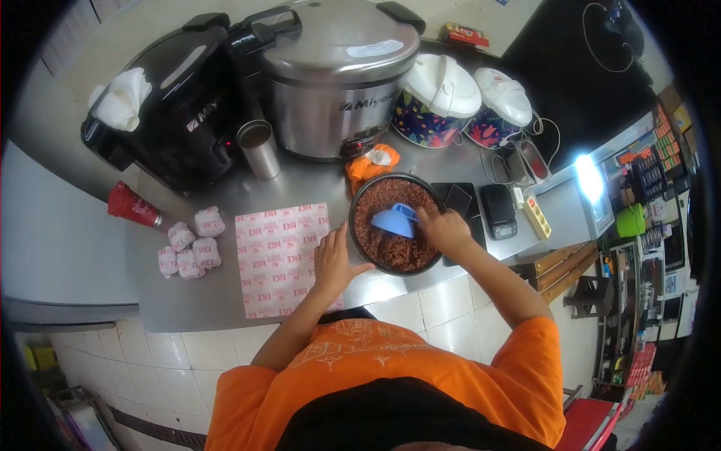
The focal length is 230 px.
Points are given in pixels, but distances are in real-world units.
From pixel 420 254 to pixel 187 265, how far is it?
57.0cm

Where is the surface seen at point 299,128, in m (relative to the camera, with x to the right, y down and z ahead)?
(-0.131, -0.249, 0.536)

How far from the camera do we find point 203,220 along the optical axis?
1.651 feet

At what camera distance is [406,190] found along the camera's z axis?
548 mm

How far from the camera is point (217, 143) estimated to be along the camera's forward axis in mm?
454

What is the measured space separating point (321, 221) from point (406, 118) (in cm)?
37.6

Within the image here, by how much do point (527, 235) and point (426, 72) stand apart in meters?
0.644

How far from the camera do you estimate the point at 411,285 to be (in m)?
0.598

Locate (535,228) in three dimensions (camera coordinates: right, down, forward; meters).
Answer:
(0.692, 0.004, 0.672)

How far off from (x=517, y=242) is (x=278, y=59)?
0.858 metres

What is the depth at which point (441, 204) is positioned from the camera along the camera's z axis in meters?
0.535

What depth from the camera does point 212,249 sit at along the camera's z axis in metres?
0.502

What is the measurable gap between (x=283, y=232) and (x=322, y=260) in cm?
19.5

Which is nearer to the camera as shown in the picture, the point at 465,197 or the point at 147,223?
the point at 147,223

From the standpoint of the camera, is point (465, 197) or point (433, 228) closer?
point (433, 228)

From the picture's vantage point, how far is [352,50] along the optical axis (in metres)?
0.308

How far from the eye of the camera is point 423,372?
21.2 cm

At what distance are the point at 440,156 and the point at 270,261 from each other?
0.623 m

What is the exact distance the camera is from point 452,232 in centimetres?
40.0

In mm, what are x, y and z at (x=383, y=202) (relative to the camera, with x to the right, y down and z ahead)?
(77, -62, 561)
